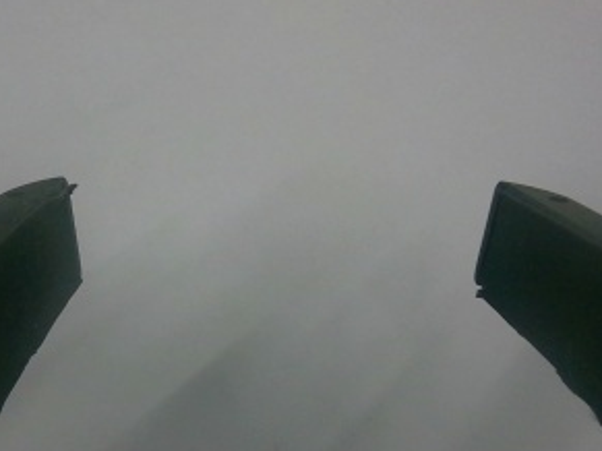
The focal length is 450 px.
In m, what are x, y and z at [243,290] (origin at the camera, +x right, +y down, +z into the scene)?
(-0.019, 0.021, 0.143)

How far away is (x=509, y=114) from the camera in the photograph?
0.205 meters

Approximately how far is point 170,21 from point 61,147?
0.110 metres

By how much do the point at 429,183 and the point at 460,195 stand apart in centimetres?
1.2

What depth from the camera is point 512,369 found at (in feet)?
0.445

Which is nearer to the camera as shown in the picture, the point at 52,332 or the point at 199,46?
the point at 52,332

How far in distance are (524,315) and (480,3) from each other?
9.16 inches

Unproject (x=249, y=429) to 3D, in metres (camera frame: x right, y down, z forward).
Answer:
(-0.014, 0.054, 0.118)

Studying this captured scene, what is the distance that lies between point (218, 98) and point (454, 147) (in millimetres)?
104

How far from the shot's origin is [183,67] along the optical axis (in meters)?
0.217

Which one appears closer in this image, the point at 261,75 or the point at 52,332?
the point at 52,332

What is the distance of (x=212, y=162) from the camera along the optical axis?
0.576 feet

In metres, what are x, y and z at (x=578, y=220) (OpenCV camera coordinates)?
(0.046, -0.001, 0.081)

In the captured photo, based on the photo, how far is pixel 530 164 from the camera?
18.6cm

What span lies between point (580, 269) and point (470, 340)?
6.9 cm

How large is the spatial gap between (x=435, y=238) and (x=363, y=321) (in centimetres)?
4.3

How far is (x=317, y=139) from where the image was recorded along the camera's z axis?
0.625 ft

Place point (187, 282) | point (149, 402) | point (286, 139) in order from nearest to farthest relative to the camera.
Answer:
1. point (149, 402)
2. point (187, 282)
3. point (286, 139)

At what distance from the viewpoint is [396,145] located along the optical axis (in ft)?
0.625

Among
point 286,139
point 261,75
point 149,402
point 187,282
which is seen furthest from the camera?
point 261,75

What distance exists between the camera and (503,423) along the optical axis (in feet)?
0.414

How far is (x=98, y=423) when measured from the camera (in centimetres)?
11.5
